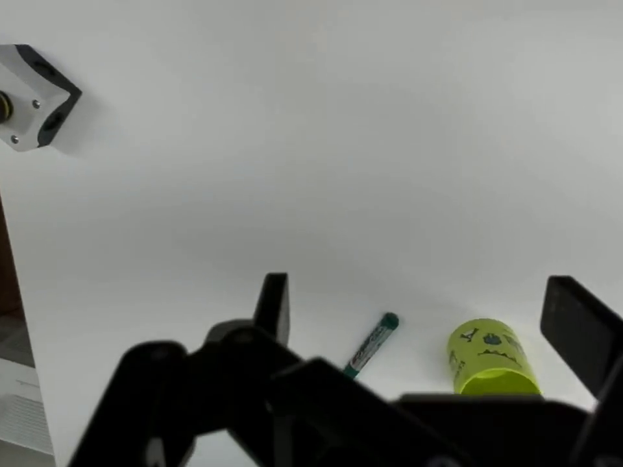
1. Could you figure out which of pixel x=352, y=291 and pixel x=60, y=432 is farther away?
Pixel x=60, y=432 is the more distant one.
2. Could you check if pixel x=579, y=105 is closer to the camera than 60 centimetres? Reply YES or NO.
YES
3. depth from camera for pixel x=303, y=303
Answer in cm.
Pixel x=303, y=303 sits about 58.0 centimetres away.
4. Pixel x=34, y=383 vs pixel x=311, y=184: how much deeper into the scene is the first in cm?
Pixel x=34, y=383 is farther by 50.8 centimetres.
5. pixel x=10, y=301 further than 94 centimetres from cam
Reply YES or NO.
YES
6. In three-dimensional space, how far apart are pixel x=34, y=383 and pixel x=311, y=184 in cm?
Around 86.0 centimetres, point to point.
